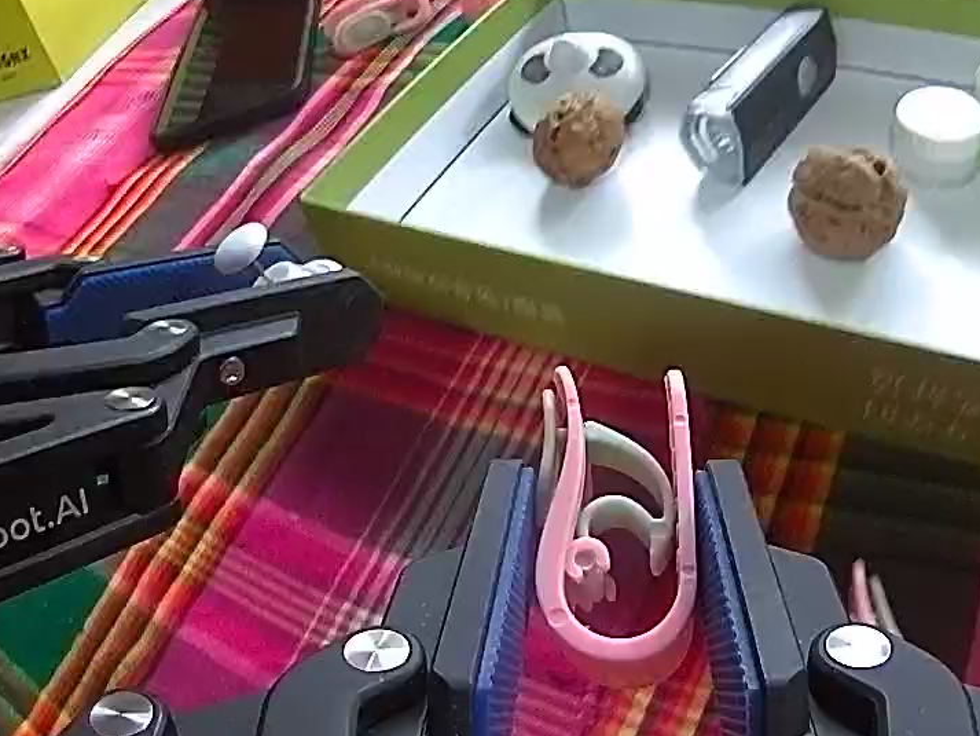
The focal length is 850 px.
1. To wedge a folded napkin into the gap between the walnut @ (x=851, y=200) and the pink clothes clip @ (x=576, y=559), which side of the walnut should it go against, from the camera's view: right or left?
Left
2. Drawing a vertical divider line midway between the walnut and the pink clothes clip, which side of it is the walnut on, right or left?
Right
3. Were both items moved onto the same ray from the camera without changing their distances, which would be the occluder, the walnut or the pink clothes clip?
The pink clothes clip
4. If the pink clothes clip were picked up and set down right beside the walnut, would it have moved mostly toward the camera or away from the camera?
Away from the camera
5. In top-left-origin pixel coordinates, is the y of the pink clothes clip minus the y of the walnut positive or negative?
Positive
